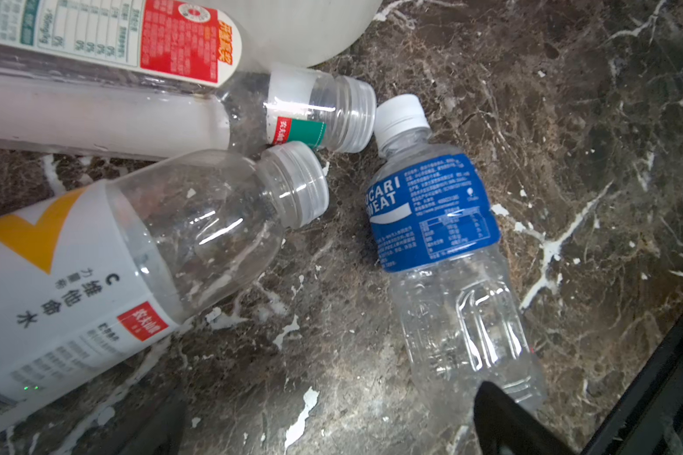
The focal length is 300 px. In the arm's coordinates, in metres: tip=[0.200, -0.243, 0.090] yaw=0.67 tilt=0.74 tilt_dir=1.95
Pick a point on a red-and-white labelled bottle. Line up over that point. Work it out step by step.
Red-and-white labelled bottle: pixel (98, 36)
Where the gripper would land: (289, 358)
Gap right in the picture ≈ -0.085 m
Gap up in the picture ≈ 0.120 m
Picture right, in the arm's axes = (cos(yaw), sin(yaw)) = (cos(0.67), sin(0.67)) = (0.784, 0.621)
Picture up, in the arm's axes = (-sin(yaw), cos(yaw)) = (-0.621, 0.784)
Move = gap right * picture right + gap up * picture up = -0.085 * (0.784, 0.621) + 0.120 * (-0.621, 0.784) = (-0.141, 0.041) m
New position = tip + move = (0.200, -0.243) + (-0.141, 0.041) = (0.059, -0.202) m
Distance to move = sqrt((-0.141)^2 + 0.041^2) = 0.147 m
Lined up already (within 0.02 m)? 0.147 >= 0.02, so no
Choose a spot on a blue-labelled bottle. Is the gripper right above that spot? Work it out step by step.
Blue-labelled bottle: pixel (439, 230)
Where the gripper would land: (289, 358)
Gap right in the picture ≈ 0.060 m
Gap up in the picture ≈ 0.060 m
Picture right, in the arm's axes = (cos(yaw), sin(yaw)) = (cos(0.67), sin(0.67)) = (0.784, 0.621)
Picture up, in the arm's axes = (-sin(yaw), cos(yaw)) = (-0.621, 0.784)
Move = gap right * picture right + gap up * picture up = 0.060 * (0.784, 0.621) + 0.060 * (-0.621, 0.784) = (0.010, 0.084) m
New position = tip + move = (0.200, -0.243) + (0.010, 0.084) = (0.210, -0.159) m
Distance to move = sqrt(0.010^2 + 0.084^2) = 0.085 m
Lined up (within 0.02 m)? 0.085 >= 0.02, so no
